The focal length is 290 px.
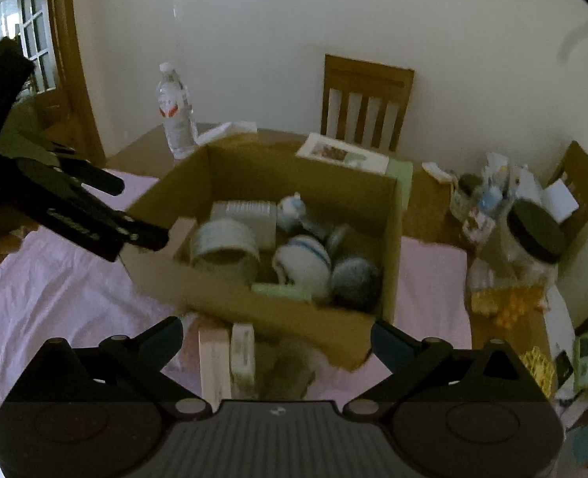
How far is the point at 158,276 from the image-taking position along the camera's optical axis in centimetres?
27.4

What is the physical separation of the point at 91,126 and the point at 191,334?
2164 millimetres

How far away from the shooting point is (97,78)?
4.874 ft

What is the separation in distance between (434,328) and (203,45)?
5.038 feet

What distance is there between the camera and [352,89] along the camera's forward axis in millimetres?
1133

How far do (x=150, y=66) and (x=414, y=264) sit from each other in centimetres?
173.1

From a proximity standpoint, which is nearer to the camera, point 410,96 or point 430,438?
point 430,438

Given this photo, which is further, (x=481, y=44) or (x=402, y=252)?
(x=481, y=44)

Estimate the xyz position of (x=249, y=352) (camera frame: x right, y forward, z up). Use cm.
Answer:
(-3.6, 22.7, -9.3)

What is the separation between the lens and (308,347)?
0.814ft

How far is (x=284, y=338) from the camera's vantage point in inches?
10.21

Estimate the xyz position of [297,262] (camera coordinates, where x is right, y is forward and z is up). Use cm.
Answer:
(0.4, 32.9, -2.6)

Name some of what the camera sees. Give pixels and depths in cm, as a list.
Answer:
- pale wooden block (213,361): 21.3 cm
- tape roll (225,247): 29.2 cm
- small white box (243,353): 22.5 cm

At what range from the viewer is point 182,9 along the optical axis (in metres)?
1.069

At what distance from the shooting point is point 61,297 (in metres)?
0.313

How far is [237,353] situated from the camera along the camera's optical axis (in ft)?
0.738

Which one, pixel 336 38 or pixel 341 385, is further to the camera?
pixel 336 38

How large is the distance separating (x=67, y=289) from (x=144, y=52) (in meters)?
1.601
